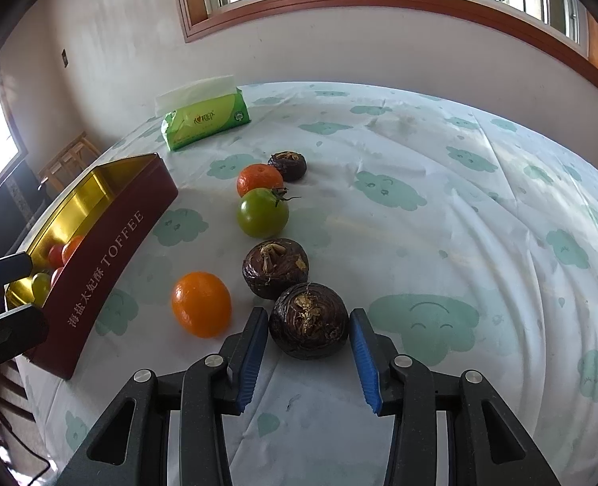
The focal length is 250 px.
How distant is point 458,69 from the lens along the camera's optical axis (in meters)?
0.434

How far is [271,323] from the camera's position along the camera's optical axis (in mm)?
116

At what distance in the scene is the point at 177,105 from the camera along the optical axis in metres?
0.294

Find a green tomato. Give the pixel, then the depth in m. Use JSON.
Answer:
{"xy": [262, 213], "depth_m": 0.157}

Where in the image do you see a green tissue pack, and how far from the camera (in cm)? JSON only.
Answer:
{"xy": [204, 118], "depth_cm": 30.8}

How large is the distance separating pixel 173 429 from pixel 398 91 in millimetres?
572

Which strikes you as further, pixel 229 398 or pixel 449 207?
pixel 449 207

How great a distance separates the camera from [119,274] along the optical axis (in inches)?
6.90

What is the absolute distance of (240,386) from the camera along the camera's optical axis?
0.232 feet

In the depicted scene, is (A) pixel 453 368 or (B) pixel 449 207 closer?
(A) pixel 453 368

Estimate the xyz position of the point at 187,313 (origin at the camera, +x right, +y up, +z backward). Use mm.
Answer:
(-59, -37, -117)

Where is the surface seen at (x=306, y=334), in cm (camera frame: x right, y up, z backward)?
(0.3, -4.1, -10.5)

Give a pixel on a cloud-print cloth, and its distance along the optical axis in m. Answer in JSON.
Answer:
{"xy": [465, 220], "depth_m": 0.163}

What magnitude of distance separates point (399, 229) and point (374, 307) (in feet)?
0.216

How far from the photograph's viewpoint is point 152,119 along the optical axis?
0.542 metres

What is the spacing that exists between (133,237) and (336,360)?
198 mm

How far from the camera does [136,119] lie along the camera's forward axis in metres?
1.190

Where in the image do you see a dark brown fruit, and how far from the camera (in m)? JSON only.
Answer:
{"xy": [309, 325], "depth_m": 0.105}

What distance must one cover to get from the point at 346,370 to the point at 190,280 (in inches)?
3.76

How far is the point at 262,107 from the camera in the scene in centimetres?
38.9

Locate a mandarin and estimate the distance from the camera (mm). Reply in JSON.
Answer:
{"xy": [257, 179], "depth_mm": 185}

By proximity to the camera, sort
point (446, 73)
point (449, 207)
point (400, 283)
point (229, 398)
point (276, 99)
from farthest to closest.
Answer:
point (446, 73), point (276, 99), point (449, 207), point (400, 283), point (229, 398)

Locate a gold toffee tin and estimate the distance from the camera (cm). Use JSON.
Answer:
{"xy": [119, 220], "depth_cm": 17.0}
